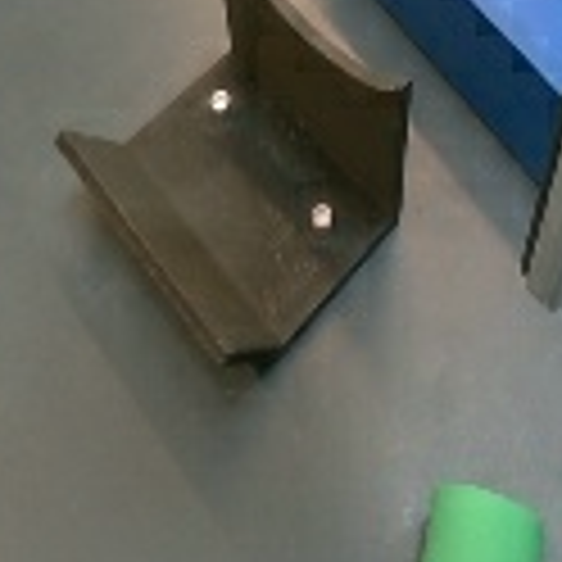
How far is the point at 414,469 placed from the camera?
0.294m

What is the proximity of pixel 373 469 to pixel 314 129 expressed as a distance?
130 mm

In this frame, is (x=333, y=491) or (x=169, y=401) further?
(x=169, y=401)

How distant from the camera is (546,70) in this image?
30.6 centimetres

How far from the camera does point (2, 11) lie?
41.7 cm

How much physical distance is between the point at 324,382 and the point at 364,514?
0.152 feet

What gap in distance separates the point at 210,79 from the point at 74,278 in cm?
10.4

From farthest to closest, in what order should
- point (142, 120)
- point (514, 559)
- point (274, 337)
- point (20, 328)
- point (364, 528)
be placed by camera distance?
1. point (142, 120)
2. point (20, 328)
3. point (274, 337)
4. point (364, 528)
5. point (514, 559)

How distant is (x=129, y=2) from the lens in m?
0.413

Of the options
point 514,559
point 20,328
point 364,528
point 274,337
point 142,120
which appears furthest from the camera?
point 142,120

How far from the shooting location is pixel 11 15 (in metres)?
0.416

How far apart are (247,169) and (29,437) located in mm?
132

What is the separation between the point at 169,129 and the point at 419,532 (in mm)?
192

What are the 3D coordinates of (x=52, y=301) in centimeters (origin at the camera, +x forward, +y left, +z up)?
(33.9, 10.5, -0.6)

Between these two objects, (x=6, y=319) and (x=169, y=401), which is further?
(x=6, y=319)

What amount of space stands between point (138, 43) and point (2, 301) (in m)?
0.131

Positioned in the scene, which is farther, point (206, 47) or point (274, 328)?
point (206, 47)

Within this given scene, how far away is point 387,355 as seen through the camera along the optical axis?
31.4 cm

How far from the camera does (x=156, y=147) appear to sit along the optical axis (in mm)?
361

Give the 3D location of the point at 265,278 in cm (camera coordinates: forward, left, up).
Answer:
(32.6, 0.7, 0.1)

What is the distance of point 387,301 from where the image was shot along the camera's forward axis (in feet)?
1.065

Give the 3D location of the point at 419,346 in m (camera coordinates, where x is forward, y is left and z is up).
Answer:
(0.315, -0.062, -0.022)

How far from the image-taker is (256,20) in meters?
0.342
